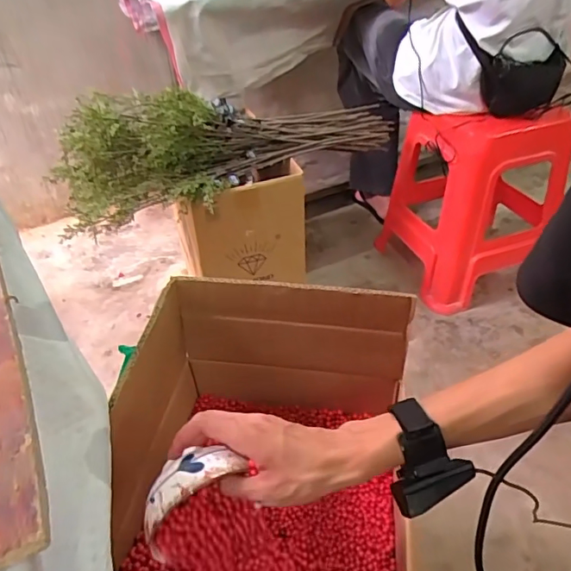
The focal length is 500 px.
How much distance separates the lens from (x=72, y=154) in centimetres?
98.0

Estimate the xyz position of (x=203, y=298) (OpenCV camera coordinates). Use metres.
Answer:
(-0.106, 0.017, 0.645)

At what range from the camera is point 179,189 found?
1.00 metres

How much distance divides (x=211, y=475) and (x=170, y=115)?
0.78 m

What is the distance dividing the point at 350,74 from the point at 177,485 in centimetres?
155.3

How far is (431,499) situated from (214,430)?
0.637ft

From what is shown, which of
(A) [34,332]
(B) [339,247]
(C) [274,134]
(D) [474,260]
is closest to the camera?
(A) [34,332]

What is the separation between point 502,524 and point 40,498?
36.60 inches

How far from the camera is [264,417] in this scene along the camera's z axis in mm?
439

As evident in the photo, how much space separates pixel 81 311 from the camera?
143.7 centimetres

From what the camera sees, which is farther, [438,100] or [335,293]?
[438,100]

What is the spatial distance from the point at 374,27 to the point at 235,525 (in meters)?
1.34

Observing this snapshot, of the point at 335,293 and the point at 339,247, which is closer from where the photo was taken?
the point at 335,293

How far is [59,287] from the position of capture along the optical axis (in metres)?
1.52

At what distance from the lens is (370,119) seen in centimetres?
131.0

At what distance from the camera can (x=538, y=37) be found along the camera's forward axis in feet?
3.74

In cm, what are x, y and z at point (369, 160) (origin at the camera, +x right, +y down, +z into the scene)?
(27.7, -41.4, 165.9)

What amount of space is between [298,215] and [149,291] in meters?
0.57

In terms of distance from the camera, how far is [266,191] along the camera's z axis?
1079 mm

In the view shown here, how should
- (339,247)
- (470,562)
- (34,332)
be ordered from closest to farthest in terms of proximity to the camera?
(34,332)
(470,562)
(339,247)

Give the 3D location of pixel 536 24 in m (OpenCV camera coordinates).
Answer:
(0.553, -0.574, 1.106)

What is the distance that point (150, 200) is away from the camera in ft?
3.27

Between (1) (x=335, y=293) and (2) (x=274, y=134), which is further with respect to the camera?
(2) (x=274, y=134)
